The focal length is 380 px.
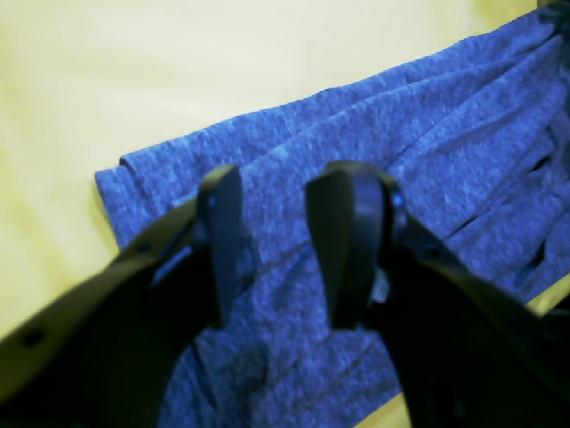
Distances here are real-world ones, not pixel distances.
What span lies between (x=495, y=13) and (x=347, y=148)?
17.4 cm

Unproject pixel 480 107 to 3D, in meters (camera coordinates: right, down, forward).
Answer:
(0.129, -0.070, 0.245)

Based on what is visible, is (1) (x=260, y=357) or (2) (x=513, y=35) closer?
(1) (x=260, y=357)

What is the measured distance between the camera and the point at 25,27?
144 millimetres

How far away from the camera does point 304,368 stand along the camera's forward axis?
6.67 inches

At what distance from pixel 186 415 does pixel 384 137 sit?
0.167 meters

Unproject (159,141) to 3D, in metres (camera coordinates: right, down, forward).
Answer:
(-0.053, -0.031, 0.163)

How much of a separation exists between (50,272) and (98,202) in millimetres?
31

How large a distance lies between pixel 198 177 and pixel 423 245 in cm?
10.7

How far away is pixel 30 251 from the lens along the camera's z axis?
0.141 m

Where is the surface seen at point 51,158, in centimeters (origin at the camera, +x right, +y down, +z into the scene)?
(-8.8, -2.1, 14.6)

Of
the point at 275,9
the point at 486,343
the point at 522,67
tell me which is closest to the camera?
the point at 486,343

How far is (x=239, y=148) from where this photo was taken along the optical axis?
0.575ft

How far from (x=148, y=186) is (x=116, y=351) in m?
0.093

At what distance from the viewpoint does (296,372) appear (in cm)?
16.7

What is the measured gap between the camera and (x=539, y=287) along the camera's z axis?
26.0 cm

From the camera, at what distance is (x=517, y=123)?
0.258m

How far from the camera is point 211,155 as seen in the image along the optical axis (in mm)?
168

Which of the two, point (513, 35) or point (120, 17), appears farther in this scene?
point (513, 35)

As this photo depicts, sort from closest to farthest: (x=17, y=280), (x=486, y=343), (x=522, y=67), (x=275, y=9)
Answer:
1. (x=486, y=343)
2. (x=17, y=280)
3. (x=275, y=9)
4. (x=522, y=67)

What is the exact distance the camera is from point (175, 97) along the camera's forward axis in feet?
0.549

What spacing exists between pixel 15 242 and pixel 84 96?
0.200 feet

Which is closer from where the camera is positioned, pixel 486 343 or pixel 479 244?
pixel 486 343
